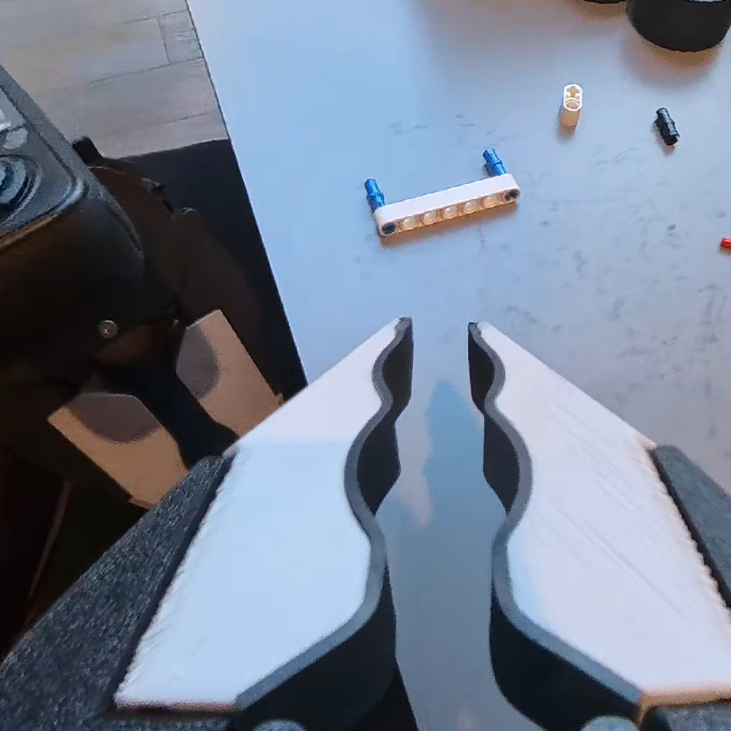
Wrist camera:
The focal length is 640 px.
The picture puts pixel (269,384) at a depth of 24 centimetres.
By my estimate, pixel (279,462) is 10 centimetres from the camera.
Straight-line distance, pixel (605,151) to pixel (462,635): 19 centimetres.
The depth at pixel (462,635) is 17 centimetres.
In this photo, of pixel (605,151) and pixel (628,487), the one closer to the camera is pixel (628,487).
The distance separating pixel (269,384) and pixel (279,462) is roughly 14 centimetres.
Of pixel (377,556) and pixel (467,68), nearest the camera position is pixel (377,556).
